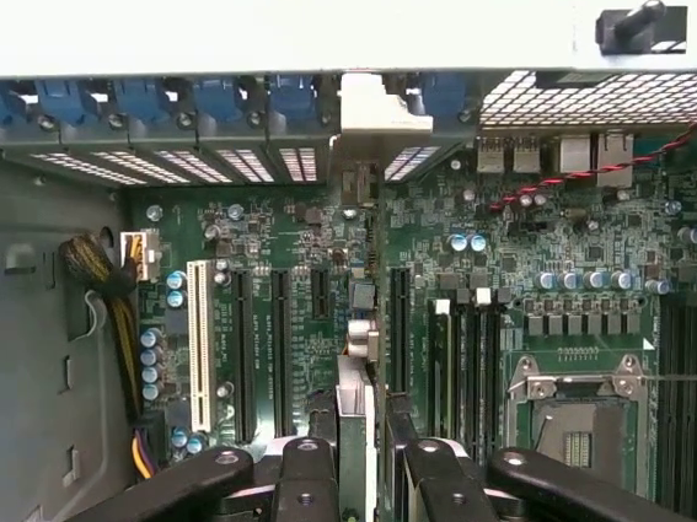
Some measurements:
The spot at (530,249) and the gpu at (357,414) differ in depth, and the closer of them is the gpu at (357,414).
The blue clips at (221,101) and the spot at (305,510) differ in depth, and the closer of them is the spot at (305,510).
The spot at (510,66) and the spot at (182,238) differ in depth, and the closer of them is the spot at (510,66).
